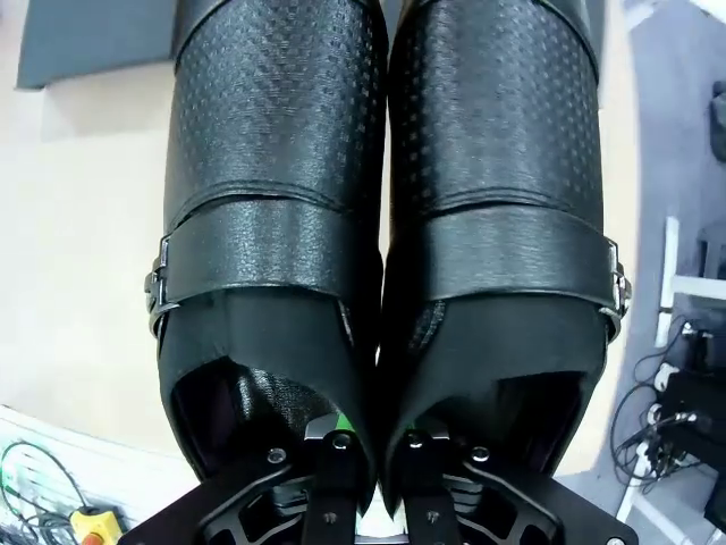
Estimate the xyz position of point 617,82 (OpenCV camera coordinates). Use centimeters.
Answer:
(28.4, -22.2, 35.8)

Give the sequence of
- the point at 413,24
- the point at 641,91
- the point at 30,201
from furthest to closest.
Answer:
1. the point at 641,91
2. the point at 30,201
3. the point at 413,24

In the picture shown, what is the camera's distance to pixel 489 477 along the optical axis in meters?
0.10

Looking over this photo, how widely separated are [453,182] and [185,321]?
82mm

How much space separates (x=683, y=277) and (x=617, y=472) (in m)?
0.80

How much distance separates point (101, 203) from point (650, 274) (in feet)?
5.14

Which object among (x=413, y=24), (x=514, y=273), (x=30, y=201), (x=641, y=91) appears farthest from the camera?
(x=641, y=91)

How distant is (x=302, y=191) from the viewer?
105mm

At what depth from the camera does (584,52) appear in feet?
0.36

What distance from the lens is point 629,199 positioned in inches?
14.46

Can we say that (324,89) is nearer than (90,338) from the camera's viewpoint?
Yes

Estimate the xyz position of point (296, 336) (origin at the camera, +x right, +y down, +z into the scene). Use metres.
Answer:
(-0.016, 0.013, 0.097)

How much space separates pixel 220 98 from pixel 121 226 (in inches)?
13.10

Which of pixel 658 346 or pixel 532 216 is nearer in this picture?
pixel 532 216

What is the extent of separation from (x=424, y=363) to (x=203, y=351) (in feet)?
0.19

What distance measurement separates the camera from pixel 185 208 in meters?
0.11

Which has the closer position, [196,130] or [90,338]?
[196,130]

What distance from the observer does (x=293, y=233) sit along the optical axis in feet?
0.33

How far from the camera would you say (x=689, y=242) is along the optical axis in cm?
121.5

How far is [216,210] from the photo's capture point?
10.3 centimetres

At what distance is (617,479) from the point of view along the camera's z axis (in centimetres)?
128.2

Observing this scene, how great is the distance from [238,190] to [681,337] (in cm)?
171.2

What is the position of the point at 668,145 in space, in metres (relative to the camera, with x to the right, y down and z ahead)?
(1.148, -0.508, 1.178)
